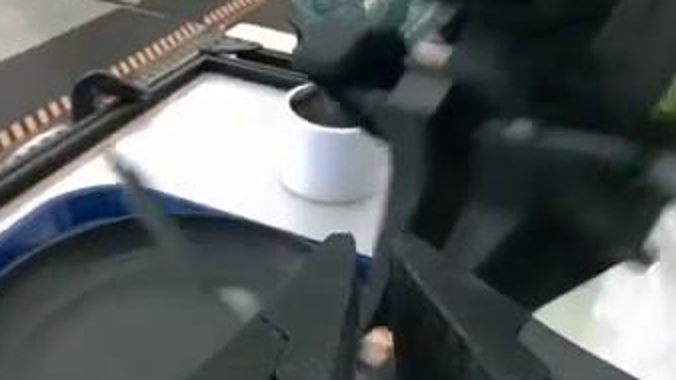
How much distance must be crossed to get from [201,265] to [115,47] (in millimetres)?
2870

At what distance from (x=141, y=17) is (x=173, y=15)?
179 mm

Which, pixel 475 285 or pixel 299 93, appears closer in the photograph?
pixel 475 285

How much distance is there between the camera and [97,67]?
2.873m

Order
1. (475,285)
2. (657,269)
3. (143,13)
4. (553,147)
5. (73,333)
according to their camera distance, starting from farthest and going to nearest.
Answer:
(143,13) > (657,269) > (73,333) > (553,147) > (475,285)

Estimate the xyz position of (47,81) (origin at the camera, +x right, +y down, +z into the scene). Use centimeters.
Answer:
(-125.0, -46.7, 270.2)

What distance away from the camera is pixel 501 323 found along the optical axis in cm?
7.4

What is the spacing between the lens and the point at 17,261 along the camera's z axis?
41.5 centimetres

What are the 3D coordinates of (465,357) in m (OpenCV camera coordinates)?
(0.013, 0.017, 0.068)

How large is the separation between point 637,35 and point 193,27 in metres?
3.455

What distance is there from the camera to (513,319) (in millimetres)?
76

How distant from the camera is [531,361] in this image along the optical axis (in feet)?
0.216

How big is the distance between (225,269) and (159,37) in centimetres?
301.9

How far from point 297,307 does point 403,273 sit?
0.066 feet

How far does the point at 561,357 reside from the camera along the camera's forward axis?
0.219ft

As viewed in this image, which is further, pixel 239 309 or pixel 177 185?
pixel 177 185

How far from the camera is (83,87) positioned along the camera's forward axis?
2.215 ft

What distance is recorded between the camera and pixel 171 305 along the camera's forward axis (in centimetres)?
45.1

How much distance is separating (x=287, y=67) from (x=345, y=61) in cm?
60.5

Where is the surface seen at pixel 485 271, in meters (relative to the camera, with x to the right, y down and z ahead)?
(0.040, 0.022, 0.181)

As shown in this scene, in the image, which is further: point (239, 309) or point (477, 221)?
point (239, 309)

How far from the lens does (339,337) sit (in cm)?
7.0

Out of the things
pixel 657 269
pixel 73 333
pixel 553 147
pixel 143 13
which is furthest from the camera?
pixel 143 13
